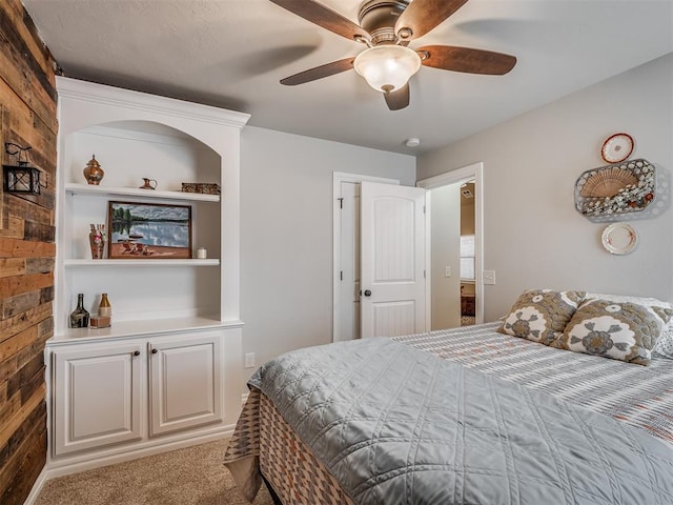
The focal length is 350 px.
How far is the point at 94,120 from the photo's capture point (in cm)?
221

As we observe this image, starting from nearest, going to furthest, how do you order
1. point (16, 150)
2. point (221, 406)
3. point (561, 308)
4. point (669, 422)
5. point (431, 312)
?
point (669, 422), point (16, 150), point (561, 308), point (221, 406), point (431, 312)

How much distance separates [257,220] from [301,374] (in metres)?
1.88

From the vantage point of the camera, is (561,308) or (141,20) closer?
(141,20)

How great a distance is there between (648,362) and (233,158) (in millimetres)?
2720

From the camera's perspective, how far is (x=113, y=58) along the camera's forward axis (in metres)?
2.04

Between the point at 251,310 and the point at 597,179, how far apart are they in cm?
275

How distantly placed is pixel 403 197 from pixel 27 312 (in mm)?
3080

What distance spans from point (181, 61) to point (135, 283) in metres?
1.61

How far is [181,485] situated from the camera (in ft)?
6.43

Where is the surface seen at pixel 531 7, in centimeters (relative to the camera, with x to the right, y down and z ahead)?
(90, -113, 162)

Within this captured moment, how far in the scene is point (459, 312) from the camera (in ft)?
14.3

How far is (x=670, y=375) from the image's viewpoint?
58.6 inches

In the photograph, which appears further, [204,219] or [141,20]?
[204,219]

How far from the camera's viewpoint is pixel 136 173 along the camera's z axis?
8.86 feet

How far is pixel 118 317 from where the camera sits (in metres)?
2.60

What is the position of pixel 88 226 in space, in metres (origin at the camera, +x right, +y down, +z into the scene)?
(-1.79, -0.19, 2.53)

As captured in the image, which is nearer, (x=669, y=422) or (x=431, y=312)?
(x=669, y=422)

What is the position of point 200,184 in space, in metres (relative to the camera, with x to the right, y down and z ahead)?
(-1.04, -0.52, 2.67)

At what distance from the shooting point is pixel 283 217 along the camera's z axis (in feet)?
10.6

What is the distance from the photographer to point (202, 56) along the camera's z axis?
2.03m

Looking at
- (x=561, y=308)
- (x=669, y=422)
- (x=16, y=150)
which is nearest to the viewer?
(x=669, y=422)

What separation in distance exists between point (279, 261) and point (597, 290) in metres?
2.42
